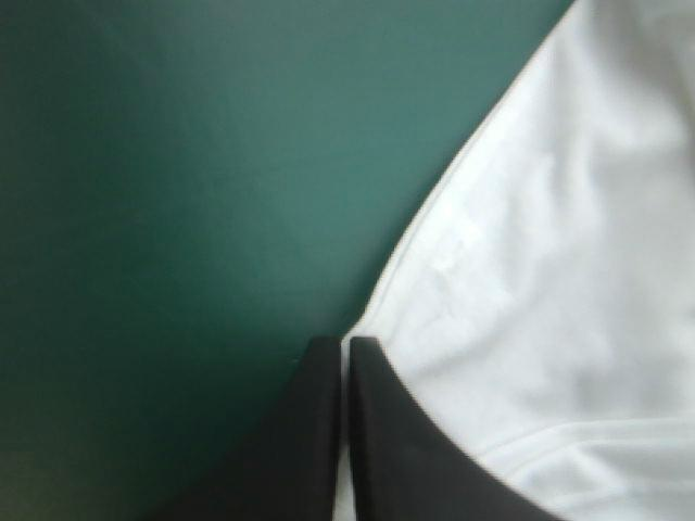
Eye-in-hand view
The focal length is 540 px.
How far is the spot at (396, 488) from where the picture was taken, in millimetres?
64
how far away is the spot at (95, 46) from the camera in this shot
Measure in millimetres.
171
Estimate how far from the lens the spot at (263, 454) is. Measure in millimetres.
73
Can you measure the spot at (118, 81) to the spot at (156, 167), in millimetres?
30
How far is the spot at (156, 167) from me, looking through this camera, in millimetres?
166
